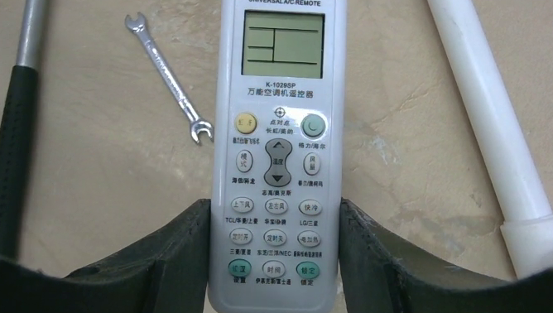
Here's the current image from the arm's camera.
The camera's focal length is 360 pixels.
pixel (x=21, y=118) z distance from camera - 8.8 inches.
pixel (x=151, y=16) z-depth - 9.9 inches.
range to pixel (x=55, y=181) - 9.1 inches.
